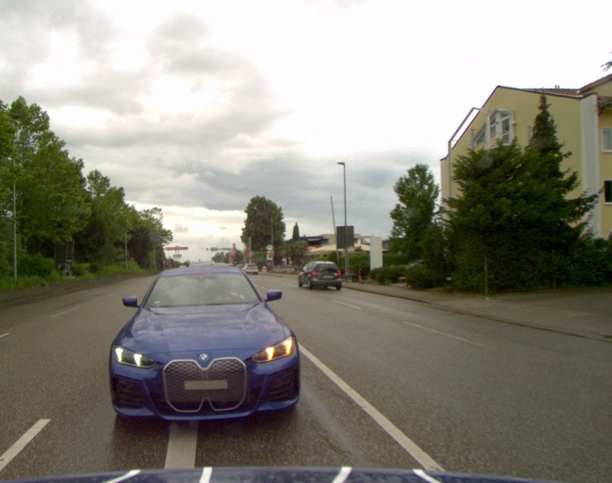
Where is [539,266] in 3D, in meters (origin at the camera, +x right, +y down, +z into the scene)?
(8.25, 1.00, 17.82)

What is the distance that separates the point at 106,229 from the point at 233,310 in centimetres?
3195

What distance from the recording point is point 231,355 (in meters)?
3.49

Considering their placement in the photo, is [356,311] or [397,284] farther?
[397,284]

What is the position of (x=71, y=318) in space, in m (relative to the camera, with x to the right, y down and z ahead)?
(-7.42, 2.43, 11.54)

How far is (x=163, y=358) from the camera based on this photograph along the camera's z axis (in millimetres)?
3380

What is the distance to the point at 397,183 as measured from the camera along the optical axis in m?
49.0

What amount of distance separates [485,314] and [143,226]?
5703 cm

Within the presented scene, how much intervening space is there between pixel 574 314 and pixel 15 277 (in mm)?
21287

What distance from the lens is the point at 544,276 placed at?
1781 cm

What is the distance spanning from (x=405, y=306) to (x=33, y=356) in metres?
12.6

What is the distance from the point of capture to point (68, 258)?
25.0 m

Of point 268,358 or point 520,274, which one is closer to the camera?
point 268,358

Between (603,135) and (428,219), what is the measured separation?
1798 cm

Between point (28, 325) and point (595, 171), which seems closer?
point (28, 325)

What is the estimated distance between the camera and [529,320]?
510 inches

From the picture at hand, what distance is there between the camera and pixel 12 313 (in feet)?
43.5

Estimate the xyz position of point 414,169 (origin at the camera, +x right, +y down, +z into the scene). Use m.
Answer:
(10.51, -7.47, 48.06)

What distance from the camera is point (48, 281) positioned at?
2069 cm

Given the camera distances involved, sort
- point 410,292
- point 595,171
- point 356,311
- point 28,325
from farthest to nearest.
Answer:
1. point 595,171
2. point 410,292
3. point 356,311
4. point 28,325

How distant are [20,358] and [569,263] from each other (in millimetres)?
18843

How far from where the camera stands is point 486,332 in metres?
10.6

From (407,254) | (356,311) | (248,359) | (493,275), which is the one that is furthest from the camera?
(407,254)
